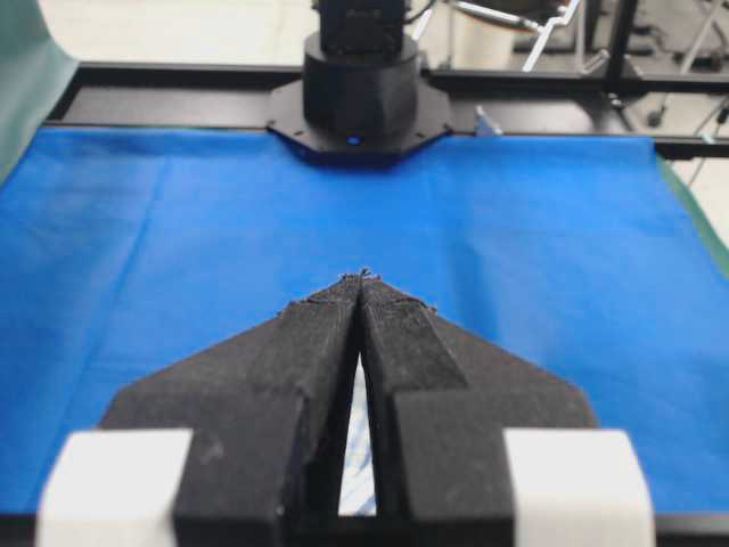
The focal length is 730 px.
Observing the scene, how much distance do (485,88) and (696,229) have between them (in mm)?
385

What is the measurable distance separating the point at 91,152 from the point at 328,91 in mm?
281

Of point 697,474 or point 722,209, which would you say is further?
point 722,209

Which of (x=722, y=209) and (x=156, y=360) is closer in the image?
(x=156, y=360)

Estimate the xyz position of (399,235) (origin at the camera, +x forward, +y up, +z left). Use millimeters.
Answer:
(711, 32, -46)

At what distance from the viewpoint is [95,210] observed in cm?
75.1

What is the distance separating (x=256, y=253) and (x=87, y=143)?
0.295 meters

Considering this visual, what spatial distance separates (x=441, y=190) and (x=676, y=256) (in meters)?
0.241

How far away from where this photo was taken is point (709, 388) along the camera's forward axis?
0.305 ft

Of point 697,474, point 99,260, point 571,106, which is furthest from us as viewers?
point 571,106

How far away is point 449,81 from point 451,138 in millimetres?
187

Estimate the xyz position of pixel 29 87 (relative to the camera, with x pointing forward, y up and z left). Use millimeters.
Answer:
(870, 218, 390)

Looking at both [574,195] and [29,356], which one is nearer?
[29,356]

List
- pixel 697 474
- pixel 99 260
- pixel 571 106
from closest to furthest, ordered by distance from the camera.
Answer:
pixel 697 474
pixel 99 260
pixel 571 106

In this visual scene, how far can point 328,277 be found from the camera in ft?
2.144

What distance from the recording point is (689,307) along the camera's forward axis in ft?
2.075

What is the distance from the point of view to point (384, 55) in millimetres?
792

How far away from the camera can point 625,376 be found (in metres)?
0.102

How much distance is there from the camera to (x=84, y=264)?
0.679 m

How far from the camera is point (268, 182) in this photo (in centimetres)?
78.2

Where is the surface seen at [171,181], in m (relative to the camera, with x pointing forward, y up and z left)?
(0.785, 0.093, 0.196)

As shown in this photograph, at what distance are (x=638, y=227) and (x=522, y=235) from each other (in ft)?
0.405

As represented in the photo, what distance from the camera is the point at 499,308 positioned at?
2.040ft
